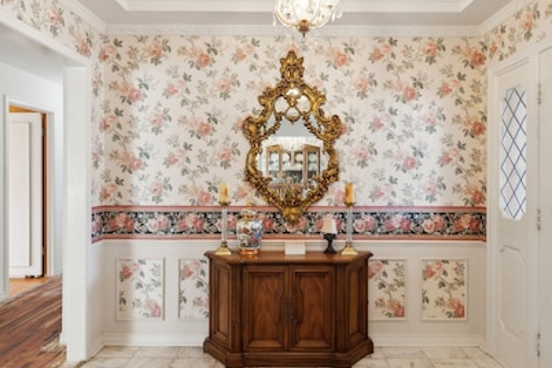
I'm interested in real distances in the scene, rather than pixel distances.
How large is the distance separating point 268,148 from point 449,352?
214 centimetres

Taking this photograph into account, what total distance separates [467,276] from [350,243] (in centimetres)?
101

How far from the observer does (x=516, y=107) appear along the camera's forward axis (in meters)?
2.88

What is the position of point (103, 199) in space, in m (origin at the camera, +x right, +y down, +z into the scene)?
(-1.39, 0.12, 3.38)

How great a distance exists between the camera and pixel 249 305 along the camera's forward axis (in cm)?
301

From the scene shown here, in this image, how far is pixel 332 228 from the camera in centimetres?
314

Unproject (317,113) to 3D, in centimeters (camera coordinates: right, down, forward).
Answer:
(34, -57, 331)

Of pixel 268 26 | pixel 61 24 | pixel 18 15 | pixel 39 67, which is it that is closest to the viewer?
pixel 18 15

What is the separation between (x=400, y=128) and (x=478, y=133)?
0.63 metres

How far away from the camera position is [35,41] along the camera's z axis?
248 centimetres

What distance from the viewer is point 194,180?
11.1ft

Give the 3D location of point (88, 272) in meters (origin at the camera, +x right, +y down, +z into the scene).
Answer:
(-1.40, 0.66, 3.15)

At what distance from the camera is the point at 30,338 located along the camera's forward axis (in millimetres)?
3561

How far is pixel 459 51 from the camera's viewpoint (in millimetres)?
3301

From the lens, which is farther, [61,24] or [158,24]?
[158,24]

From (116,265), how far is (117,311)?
367 mm

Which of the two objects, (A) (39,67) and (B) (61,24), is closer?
(B) (61,24)

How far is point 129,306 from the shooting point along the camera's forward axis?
11.3ft

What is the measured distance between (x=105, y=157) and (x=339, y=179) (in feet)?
6.28

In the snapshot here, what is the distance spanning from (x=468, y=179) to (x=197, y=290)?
239 centimetres

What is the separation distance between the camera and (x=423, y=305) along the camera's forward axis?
3379 mm

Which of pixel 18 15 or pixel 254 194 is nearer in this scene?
pixel 18 15

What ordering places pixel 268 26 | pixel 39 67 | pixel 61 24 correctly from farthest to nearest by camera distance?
pixel 39 67
pixel 268 26
pixel 61 24
